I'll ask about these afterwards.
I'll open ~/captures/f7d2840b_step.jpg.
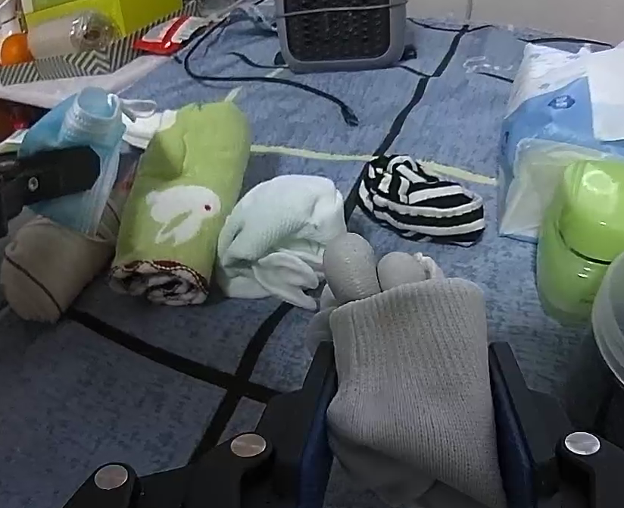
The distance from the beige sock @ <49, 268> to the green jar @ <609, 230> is 25 cm.
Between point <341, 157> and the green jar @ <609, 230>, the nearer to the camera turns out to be the green jar @ <609, 230>.
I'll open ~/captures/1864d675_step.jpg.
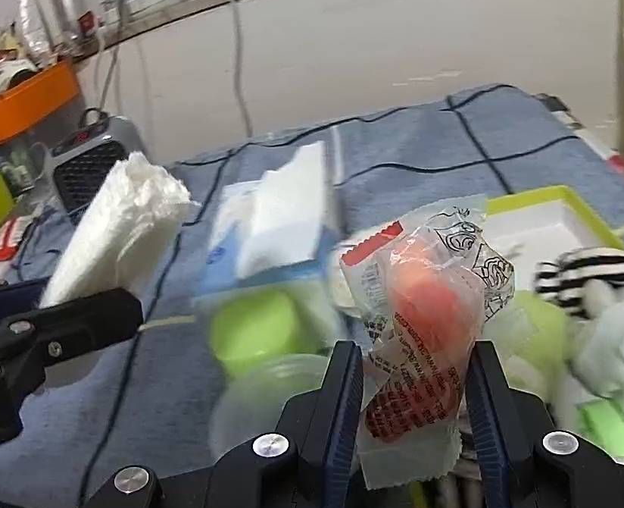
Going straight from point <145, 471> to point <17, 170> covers 88 cm.
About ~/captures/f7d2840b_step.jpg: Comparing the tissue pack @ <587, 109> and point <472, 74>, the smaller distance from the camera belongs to the tissue pack @ <587, 109>.
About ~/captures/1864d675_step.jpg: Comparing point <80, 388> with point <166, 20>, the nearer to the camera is point <80, 388>.
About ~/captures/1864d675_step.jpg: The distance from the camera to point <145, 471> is 7 cm.
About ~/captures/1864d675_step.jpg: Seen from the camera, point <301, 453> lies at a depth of 8 cm.
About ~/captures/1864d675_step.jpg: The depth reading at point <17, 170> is 75 cm.
